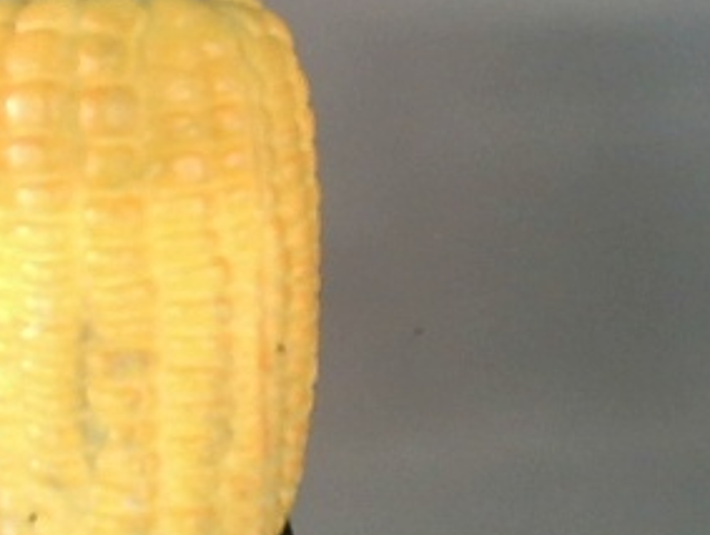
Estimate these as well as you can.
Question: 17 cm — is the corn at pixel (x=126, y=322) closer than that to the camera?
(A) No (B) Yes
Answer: B

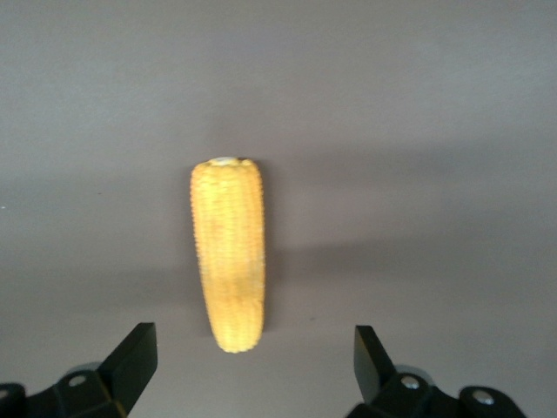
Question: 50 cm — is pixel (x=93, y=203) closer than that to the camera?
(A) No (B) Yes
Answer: B

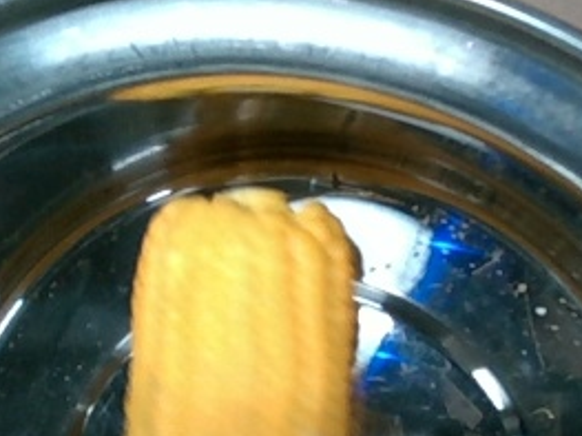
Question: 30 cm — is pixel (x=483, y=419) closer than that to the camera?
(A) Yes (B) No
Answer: A

